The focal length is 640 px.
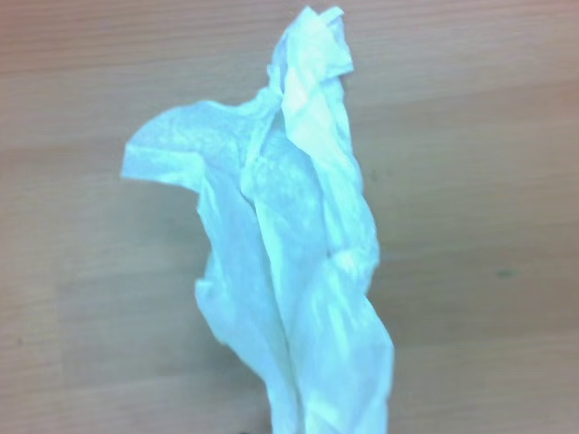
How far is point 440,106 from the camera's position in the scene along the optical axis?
10.28 inches

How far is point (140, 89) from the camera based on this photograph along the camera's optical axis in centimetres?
26.0

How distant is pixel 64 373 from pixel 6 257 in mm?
50

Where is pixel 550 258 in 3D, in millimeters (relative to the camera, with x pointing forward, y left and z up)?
(255, -103, -16)

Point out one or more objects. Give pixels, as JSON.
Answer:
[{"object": "tissue", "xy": [295, 263]}]

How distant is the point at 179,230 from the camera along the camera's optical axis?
255 mm

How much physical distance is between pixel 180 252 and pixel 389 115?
10.0cm

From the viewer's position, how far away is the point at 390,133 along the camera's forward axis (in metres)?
0.26

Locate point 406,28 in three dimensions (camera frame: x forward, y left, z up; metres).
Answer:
(0.266, -0.048, 0.077)

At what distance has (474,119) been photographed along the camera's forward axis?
261mm

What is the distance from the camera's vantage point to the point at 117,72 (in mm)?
261

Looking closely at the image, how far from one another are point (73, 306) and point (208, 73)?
0.348 ft

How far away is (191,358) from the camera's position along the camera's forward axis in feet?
0.82

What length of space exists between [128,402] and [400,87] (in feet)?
0.54

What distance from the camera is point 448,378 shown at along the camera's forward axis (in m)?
0.25
